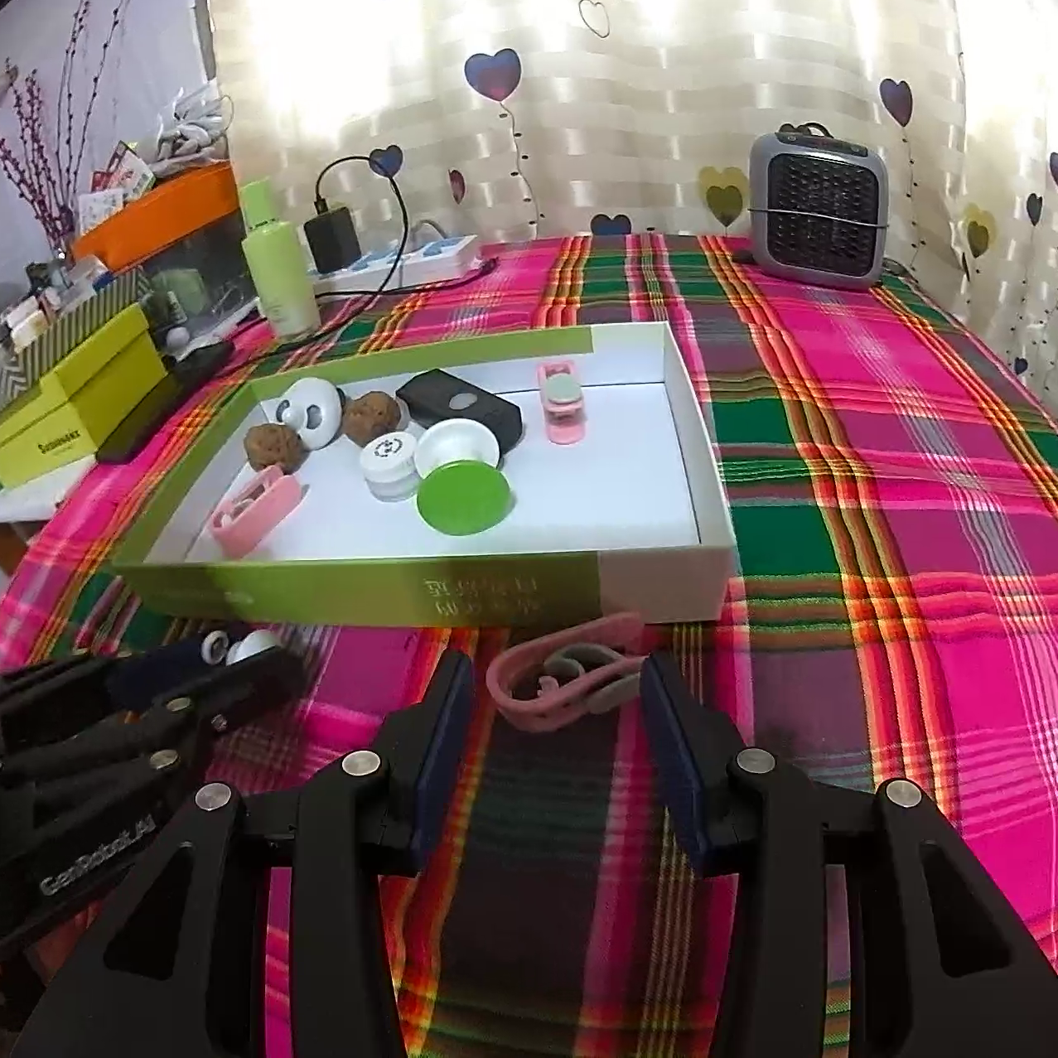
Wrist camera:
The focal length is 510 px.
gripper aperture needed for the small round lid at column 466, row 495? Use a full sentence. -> Width-wise, the small round lid at column 466, row 495 comes in at 3.4 centimeters.
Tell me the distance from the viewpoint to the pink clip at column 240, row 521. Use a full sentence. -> The estimated depth of the pink clip at column 240, row 521 from the camera is 19.3 centimeters.
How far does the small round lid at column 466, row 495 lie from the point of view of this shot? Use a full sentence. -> By my estimate, the small round lid at column 466, row 495 is 18.0 centimeters from the camera.
